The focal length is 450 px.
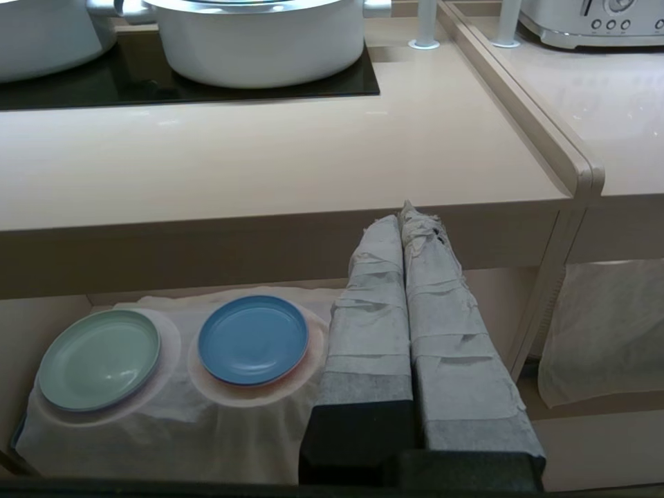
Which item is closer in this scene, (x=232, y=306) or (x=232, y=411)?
(x=232, y=411)

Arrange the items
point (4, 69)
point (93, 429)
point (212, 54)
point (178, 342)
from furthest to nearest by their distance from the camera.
point (178, 342) > point (93, 429) > point (4, 69) > point (212, 54)

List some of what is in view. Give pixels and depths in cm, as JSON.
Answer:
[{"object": "mint-green plate", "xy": [99, 357], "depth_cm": 80.6}, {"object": "blue plate", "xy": [254, 339], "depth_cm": 81.4}]

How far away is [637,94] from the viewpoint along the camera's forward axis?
0.60 metres

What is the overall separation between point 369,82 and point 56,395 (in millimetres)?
708

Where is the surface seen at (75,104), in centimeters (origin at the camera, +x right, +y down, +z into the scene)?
(-35.4, -20.1, 63.7)

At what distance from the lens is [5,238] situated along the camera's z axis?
43.1 cm

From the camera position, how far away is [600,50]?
0.75m

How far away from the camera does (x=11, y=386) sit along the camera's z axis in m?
0.77

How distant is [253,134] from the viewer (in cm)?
54.8

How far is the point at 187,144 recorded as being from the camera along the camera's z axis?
53.6 cm

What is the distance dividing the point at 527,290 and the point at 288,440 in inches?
18.26

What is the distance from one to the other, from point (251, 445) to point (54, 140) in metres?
0.53

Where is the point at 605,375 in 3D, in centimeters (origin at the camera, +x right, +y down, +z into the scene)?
(50.4, 23.3, 77.7)

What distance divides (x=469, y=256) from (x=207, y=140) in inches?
13.22

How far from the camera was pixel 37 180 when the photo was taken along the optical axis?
0.49 m

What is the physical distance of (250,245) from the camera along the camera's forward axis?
0.45 meters

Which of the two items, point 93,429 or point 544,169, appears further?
point 93,429
